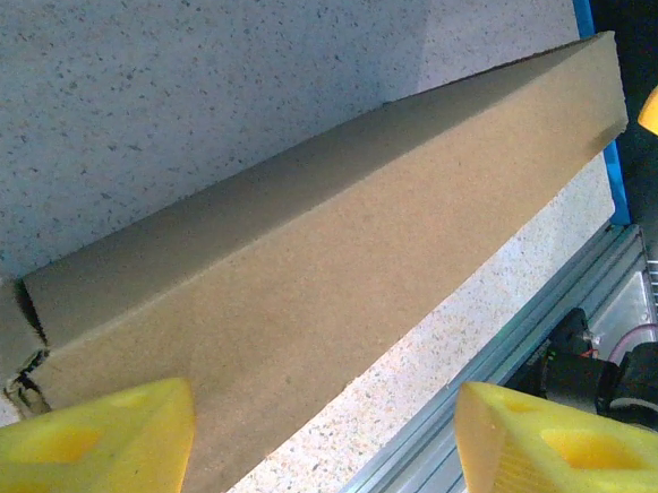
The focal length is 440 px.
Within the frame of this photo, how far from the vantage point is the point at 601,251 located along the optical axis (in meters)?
0.601

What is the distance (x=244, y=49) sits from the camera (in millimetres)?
276

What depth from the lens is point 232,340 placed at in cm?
10.1

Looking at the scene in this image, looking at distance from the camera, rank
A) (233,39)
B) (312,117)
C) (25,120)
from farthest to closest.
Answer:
(312,117) > (233,39) > (25,120)

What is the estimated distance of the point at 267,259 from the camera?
10.7 centimetres

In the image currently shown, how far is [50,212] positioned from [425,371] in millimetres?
302

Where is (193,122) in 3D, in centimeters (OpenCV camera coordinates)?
(-8.0, -7.3, 25.7)

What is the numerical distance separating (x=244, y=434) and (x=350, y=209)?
6.3 centimetres

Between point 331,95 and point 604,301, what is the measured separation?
48.5 cm

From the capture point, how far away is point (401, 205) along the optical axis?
0.132 meters

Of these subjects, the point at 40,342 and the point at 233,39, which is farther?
the point at 233,39

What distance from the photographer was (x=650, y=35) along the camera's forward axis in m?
0.548

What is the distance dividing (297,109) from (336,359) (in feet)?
0.724

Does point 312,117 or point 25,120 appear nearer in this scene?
point 25,120

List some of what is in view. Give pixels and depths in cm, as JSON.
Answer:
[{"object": "box", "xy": [329, 254], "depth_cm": 11.7}]

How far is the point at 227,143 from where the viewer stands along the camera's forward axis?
270mm

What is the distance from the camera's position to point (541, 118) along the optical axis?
0.180 metres

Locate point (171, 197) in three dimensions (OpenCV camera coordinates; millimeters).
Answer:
(-90, -28, 250)
